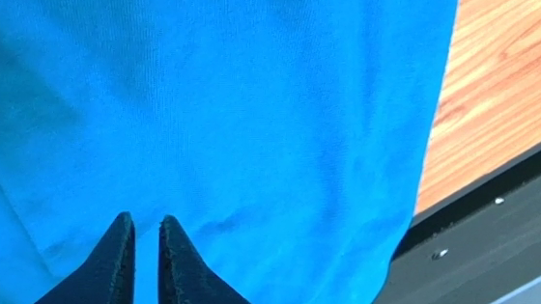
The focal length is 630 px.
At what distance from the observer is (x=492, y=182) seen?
0.30 m

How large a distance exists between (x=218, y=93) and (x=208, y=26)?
2.3 centimetres

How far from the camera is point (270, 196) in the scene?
22.0 centimetres

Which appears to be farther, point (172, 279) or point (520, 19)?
point (520, 19)

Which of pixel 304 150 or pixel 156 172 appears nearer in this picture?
pixel 156 172

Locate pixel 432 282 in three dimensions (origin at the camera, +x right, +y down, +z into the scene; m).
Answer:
(0.082, 0.068, 0.348)

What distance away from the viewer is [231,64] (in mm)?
170

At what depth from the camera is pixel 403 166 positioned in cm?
23.9

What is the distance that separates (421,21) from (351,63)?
0.02 meters

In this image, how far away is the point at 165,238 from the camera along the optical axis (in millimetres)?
127

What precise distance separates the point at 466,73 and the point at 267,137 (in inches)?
2.97

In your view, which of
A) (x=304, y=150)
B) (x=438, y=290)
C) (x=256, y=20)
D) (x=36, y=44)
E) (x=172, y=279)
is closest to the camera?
(x=172, y=279)

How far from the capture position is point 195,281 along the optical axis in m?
0.10

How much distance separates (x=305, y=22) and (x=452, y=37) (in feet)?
0.20

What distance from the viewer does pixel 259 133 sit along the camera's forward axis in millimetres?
195

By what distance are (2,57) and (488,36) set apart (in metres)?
0.15

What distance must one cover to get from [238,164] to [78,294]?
11.1 cm

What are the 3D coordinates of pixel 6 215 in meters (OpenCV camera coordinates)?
(-0.076, 0.018, 0.170)

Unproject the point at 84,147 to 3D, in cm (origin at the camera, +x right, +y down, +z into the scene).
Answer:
(-5.1, -0.1, 16.7)

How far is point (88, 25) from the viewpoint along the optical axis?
142 millimetres

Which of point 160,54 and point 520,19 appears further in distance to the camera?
point 520,19

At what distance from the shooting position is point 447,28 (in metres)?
0.20

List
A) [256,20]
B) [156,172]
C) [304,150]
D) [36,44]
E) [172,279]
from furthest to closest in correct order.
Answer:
[304,150] > [156,172] > [256,20] > [36,44] > [172,279]
